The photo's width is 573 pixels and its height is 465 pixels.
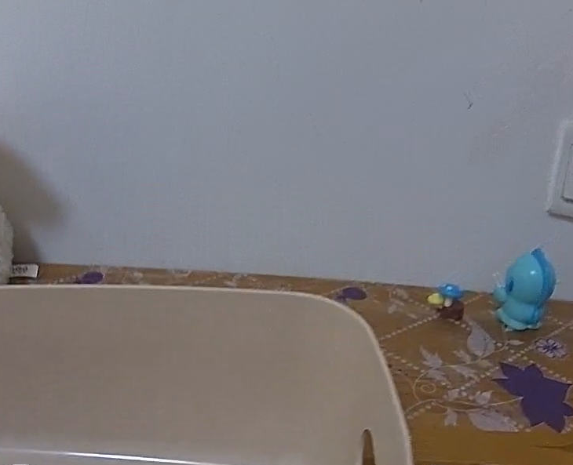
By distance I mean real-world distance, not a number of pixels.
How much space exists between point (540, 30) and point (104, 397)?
1.477ft

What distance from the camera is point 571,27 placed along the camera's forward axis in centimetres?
45.2

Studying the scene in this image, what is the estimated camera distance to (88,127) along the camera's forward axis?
1.716 ft

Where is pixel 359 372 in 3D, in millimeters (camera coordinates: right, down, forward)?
(35, 66, 272)

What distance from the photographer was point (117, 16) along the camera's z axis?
1.573 feet

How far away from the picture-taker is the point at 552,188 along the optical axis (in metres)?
0.509

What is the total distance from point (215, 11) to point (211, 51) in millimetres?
36

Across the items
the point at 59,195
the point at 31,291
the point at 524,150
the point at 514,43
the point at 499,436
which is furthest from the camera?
the point at 59,195

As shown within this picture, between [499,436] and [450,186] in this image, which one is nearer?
[499,436]

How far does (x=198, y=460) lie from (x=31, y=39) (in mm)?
402

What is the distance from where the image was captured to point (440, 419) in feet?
1.276

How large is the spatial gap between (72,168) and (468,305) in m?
0.400

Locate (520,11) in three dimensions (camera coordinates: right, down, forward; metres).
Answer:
(0.201, -0.196, 0.452)

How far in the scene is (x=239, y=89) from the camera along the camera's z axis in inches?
19.77

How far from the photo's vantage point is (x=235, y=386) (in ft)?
1.039

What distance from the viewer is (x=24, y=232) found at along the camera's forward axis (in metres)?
0.573

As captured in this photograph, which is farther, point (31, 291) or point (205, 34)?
point (205, 34)

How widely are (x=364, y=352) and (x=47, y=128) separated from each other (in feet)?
1.317

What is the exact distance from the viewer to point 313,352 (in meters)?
0.302

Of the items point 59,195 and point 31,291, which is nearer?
point 31,291

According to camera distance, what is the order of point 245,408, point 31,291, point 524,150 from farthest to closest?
point 524,150
point 245,408
point 31,291

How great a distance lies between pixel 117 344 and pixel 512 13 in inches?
16.12

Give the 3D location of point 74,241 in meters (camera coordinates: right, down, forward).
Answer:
(-0.216, 0.005, 0.574)
